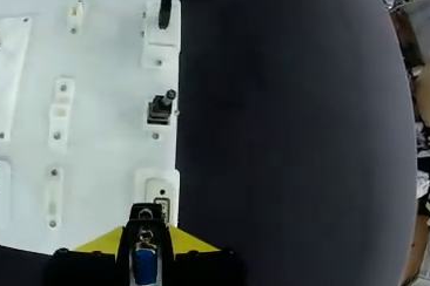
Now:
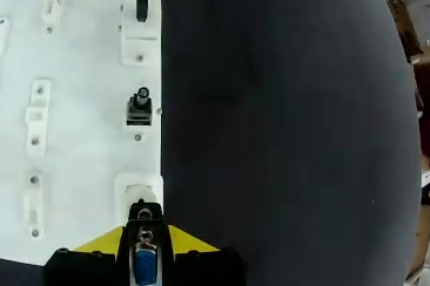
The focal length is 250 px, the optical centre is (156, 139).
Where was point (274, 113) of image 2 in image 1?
[280, 119]
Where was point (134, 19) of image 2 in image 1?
[156, 26]
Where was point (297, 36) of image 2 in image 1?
[304, 48]
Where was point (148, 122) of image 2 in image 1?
[166, 122]
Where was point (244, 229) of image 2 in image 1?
[250, 226]
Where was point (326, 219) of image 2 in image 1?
[325, 221]
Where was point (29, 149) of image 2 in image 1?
[51, 143]
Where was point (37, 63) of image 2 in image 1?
[60, 62]
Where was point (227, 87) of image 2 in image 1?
[238, 93]
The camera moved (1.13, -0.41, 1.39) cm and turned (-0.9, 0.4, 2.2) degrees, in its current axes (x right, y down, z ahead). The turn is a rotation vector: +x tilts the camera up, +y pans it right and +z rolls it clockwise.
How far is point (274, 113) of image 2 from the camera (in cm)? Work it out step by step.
In image 1: (280, 119)
Lens distortion: too large to triangulate
Estimated depth ≈ 20.6 cm
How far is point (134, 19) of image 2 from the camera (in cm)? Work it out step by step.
In image 1: (156, 26)
Lens distortion: too large to triangulate
Estimated depth ≈ 17.1 cm
